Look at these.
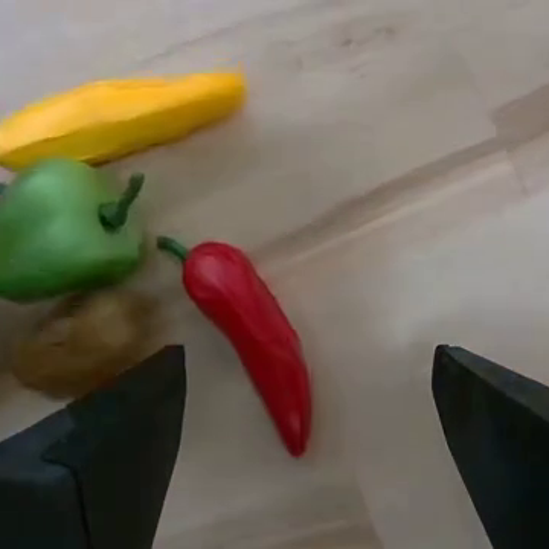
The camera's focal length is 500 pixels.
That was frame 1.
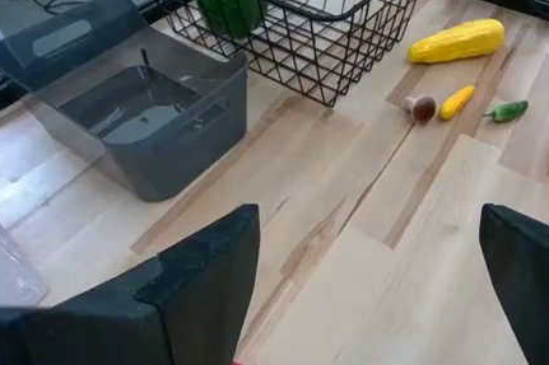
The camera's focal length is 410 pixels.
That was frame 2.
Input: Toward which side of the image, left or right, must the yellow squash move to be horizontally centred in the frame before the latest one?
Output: right
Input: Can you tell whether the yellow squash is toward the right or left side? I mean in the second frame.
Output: right
